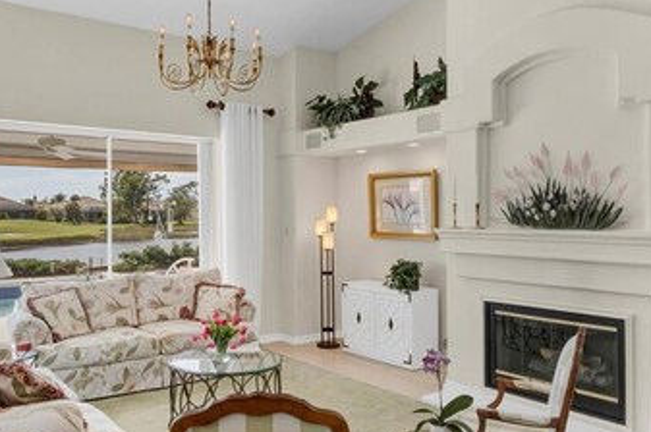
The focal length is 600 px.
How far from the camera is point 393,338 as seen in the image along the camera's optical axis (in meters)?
6.12

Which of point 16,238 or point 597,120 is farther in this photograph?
point 16,238

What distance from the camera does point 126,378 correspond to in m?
4.94

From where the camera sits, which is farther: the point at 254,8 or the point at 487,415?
the point at 254,8

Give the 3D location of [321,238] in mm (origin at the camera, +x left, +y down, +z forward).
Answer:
(73, 257, 7031)

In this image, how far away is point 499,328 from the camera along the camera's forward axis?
480cm

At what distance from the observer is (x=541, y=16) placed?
448 cm

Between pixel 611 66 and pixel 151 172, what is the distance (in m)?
4.41

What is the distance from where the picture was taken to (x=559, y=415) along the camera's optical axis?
9.20 feet

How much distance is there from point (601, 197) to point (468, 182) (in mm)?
1000

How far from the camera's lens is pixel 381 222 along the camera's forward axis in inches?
270

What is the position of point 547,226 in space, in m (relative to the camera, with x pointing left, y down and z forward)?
(-1.53, 0.07, 4.41)

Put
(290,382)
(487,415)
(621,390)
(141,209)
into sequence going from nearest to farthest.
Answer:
(487,415), (621,390), (290,382), (141,209)

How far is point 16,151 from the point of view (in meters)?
5.38

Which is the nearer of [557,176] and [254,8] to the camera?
[557,176]

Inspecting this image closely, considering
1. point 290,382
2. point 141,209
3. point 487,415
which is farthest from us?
point 141,209

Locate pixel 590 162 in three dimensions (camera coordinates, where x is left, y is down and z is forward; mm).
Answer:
(-1778, -365, 4320)

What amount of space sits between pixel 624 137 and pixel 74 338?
4424mm

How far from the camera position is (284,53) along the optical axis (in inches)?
277

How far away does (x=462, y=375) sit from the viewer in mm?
5021

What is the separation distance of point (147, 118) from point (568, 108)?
3963 millimetres

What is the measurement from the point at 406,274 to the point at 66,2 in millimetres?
4175

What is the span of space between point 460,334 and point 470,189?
117cm
